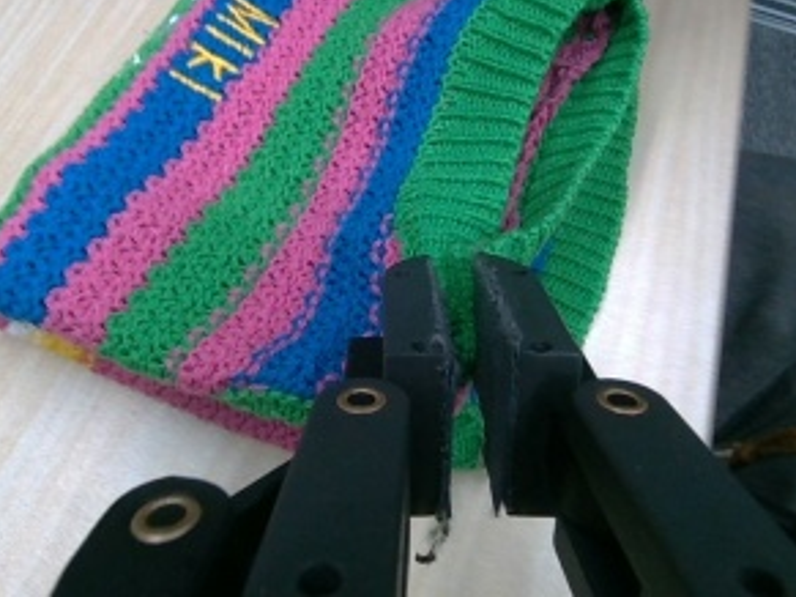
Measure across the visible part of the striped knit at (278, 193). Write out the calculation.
Real span ≈ 12.6 cm
Edges: (15, 193), (625, 193)
Span in the image = 625 - 15 = 610 px
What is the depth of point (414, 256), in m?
0.115
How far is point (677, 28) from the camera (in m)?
0.197
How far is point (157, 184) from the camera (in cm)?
11.9
